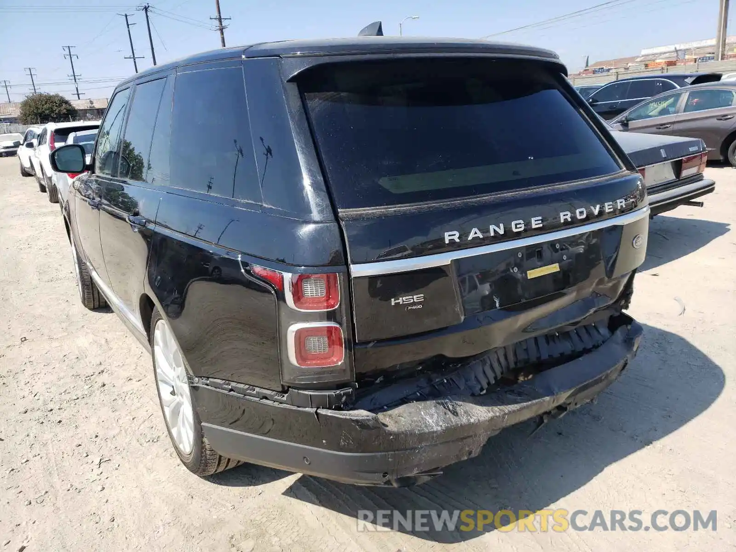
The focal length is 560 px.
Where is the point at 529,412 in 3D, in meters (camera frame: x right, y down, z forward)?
(0.66, 0.56, 2.30)

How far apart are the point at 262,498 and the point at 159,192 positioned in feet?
5.28

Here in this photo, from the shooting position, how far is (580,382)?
2.45 m

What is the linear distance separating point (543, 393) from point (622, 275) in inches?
28.2

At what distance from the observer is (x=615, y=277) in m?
2.57

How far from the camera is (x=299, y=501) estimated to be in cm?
269

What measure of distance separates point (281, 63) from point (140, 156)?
61.9 inches

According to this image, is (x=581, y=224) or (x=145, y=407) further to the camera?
(x=145, y=407)

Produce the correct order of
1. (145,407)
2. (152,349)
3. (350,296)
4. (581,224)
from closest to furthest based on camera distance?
(350,296)
(581,224)
(152,349)
(145,407)

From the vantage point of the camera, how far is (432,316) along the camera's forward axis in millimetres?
2035

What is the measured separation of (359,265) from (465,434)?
0.78 metres

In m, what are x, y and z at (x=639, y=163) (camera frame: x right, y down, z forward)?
(2.60, -1.07, 5.38)

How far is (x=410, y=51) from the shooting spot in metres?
2.24

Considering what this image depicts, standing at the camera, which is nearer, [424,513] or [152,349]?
[424,513]

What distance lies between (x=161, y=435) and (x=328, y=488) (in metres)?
1.17

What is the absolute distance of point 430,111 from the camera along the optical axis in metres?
2.28

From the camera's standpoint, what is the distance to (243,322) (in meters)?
2.11

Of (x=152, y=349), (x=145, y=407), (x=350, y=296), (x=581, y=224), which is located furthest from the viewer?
(x=145, y=407)

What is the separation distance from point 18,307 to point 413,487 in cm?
496

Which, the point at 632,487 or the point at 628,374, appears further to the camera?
the point at 628,374

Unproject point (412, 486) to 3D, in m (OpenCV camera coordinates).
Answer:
(0.22, 1.03, 2.75)

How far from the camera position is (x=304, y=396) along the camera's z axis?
2.03 meters

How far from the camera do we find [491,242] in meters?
2.10
